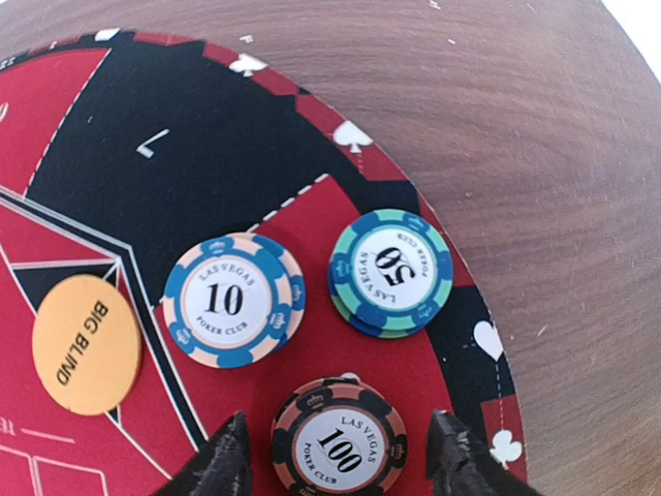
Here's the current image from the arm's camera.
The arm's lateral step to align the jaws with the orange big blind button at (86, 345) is 3 inches left.
